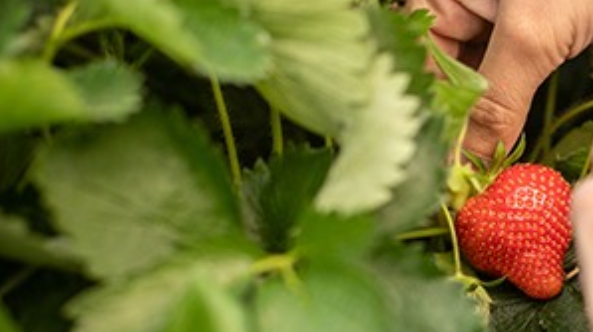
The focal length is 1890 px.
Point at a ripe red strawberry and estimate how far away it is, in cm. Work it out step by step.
Position in the image: (520, 229)
Opposite edges: (516, 166), (528, 295)
Size in the image = sqrt((528 - 516)^2 + (295 - 166)^2) = 130 px
Actual size: about 4.2 cm
Distance = focal length * actual size / size in the image = 1890 * 4.2 / 130 = 61.1 cm
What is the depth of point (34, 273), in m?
0.493
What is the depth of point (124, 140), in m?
0.481
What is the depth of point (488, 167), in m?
0.644
